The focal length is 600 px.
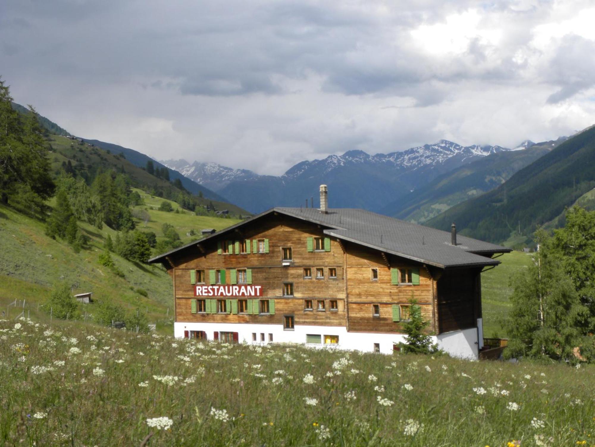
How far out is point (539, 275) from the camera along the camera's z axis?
3919 cm

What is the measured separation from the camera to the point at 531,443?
234 inches

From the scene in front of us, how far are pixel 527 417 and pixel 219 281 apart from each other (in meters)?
44.6

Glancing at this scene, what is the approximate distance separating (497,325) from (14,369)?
66858mm

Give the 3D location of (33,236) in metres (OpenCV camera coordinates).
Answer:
(-35.16, 1.72, 79.25)

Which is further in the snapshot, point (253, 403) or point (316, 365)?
point (316, 365)

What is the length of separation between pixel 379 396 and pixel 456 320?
37858 millimetres

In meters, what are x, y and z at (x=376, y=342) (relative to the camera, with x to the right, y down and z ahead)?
(5.80, 8.71, 43.53)

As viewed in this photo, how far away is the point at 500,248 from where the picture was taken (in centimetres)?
5059

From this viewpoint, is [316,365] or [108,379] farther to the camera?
[316,365]

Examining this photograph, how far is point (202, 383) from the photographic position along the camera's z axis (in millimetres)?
7859

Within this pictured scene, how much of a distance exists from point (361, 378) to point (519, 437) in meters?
3.57

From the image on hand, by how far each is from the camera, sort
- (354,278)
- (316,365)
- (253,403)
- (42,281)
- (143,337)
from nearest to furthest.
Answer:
(253,403) → (316,365) → (143,337) → (354,278) → (42,281)

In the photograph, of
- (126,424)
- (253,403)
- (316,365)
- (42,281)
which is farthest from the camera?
(42,281)

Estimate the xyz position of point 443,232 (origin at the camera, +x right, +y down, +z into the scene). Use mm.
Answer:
(13704, 878, 55781)

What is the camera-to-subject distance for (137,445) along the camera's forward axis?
455cm

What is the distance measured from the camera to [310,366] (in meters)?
11.2

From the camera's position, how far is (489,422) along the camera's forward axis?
288 inches

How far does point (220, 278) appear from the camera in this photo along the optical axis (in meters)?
51.4

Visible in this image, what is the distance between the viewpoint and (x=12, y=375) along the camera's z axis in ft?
23.4

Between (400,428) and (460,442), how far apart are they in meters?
0.57

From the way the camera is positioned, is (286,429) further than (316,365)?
No

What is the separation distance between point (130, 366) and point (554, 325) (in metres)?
35.0
